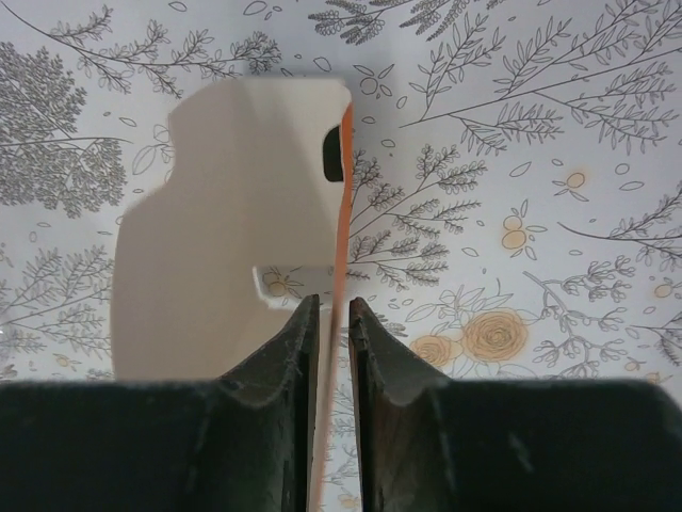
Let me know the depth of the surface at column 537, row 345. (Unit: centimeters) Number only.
25.9
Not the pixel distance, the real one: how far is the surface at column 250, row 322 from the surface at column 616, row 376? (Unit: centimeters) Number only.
23.5
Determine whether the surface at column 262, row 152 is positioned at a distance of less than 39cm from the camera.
yes
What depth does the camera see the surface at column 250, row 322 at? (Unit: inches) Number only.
10.3
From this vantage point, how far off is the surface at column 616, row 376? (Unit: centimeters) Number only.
26.4
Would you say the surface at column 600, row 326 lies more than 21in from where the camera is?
no
